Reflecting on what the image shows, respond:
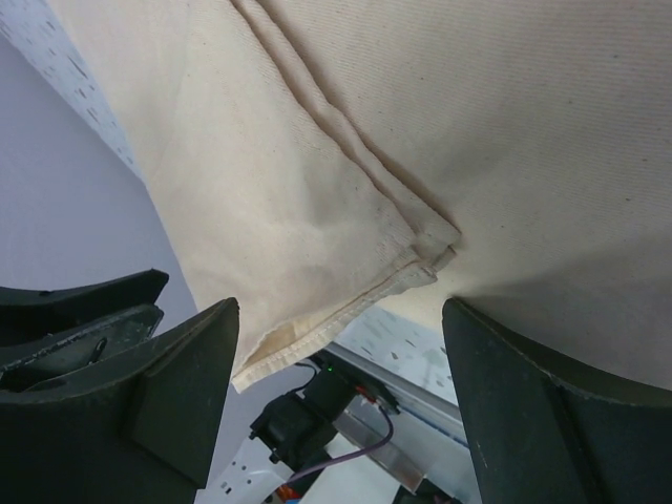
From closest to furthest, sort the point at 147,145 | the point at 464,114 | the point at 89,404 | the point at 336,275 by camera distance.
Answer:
the point at 89,404 → the point at 464,114 → the point at 336,275 → the point at 147,145

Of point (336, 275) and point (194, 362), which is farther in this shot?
point (336, 275)

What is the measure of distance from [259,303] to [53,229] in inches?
23.30

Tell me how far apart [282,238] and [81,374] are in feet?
0.299

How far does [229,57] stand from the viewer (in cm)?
13.4

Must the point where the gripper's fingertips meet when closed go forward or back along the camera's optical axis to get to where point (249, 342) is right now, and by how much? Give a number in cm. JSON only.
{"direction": "forward", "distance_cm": 3.7}

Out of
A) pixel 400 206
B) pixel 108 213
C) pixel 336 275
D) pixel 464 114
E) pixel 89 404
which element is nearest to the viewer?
pixel 89 404

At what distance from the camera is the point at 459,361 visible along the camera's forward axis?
0.130 meters

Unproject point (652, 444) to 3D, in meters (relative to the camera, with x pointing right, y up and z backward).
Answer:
(0.039, -0.023, -0.051)

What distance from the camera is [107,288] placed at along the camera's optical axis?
0.891 feet

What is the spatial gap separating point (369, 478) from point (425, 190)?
3.096 meters

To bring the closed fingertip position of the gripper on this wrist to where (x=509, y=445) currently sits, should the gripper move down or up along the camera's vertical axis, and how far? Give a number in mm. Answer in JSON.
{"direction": "down", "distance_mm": 24}

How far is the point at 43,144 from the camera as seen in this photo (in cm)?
59.4

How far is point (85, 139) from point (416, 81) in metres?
0.683

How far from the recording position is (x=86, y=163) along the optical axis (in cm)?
62.7

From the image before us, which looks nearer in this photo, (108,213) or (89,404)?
(89,404)

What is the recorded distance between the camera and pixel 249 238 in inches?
7.25

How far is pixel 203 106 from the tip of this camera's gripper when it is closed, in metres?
0.100

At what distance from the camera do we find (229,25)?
12.4cm

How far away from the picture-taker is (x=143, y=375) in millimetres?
81

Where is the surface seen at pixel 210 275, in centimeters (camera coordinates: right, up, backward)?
(-7.1, -0.9, -21.8)

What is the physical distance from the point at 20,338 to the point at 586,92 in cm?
33.4

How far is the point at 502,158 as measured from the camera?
3.60 inches

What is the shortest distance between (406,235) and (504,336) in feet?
0.119

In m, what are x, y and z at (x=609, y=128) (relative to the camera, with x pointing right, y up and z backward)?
(0.049, 0.024, -0.076)

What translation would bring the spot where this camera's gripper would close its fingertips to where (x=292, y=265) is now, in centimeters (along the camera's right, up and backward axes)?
(-1.9, 1.5, -1.2)

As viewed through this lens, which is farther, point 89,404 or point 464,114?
point 464,114
